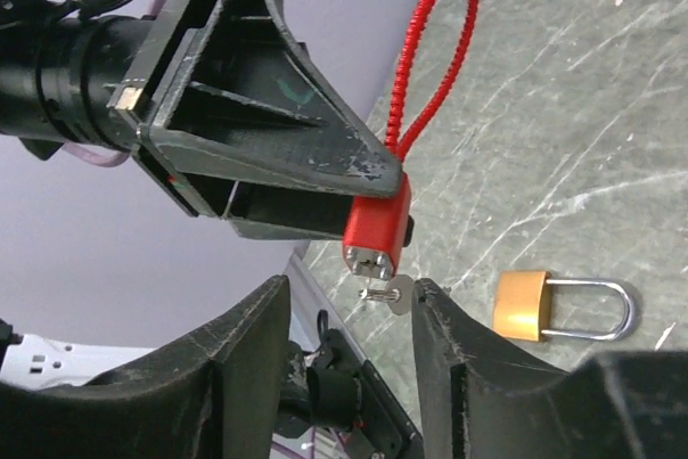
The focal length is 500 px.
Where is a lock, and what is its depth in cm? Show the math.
Position in the image: (524, 287)
Edges: (494, 306), (637, 306)
Span in the image = 637 - 494 = 143 px
Actual span ≈ 11.1 cm
Depth = focal length · actual span / span in the image = 500 · 11.1 / 143 = 38.8 cm
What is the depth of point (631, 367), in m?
0.034
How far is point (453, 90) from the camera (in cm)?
58.2
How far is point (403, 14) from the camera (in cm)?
71.3
